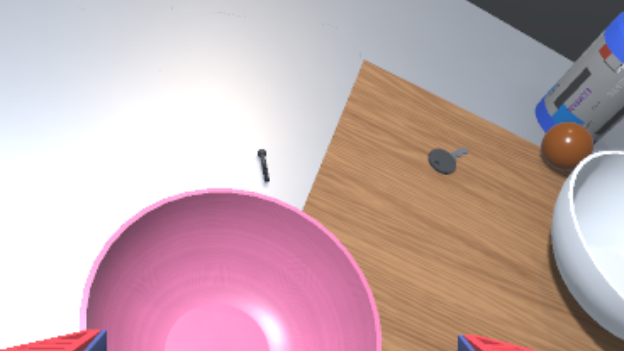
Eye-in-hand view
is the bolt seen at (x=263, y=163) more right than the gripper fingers No
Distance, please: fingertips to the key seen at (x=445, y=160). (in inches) It measures 14.8 inches.
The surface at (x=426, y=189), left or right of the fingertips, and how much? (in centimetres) Something like 11.1 centimetres to the right.
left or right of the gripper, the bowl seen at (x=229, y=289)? Left for the bowl seen at (x=229, y=289).
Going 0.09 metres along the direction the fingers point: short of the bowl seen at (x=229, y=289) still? Yes
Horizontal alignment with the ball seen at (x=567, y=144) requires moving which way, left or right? Pretty sure it's right.
